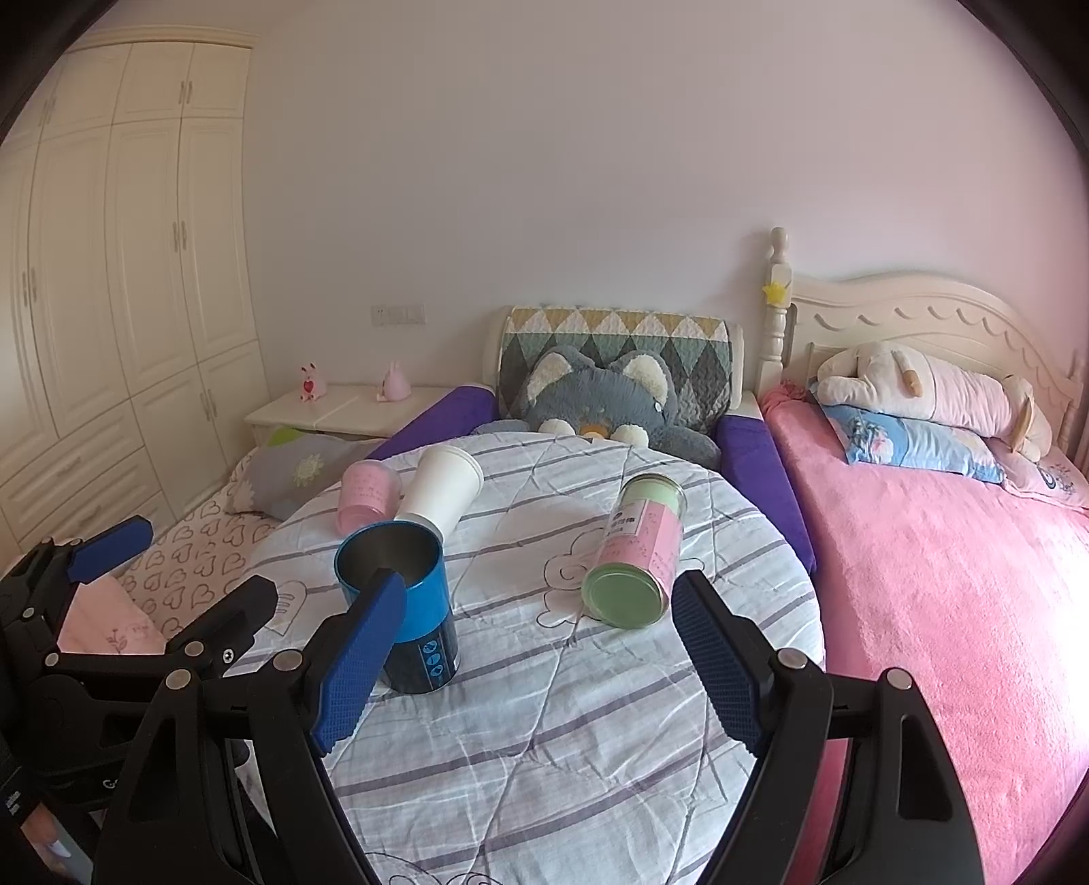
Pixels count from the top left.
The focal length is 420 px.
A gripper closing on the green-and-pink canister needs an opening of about 0.060 metres.
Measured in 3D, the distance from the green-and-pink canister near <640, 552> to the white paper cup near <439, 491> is 0.198 metres.
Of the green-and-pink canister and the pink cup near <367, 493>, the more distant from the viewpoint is the pink cup.
